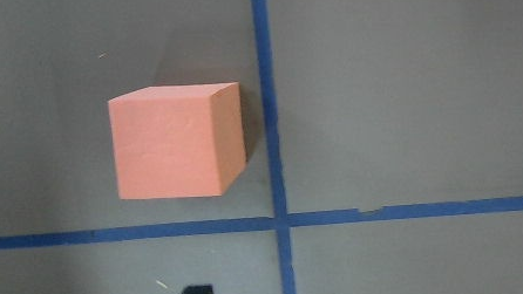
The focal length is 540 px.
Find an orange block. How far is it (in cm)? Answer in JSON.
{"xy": [178, 148], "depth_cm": 31.1}
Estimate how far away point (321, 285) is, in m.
0.386
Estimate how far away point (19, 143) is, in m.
0.381
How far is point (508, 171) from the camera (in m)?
0.363
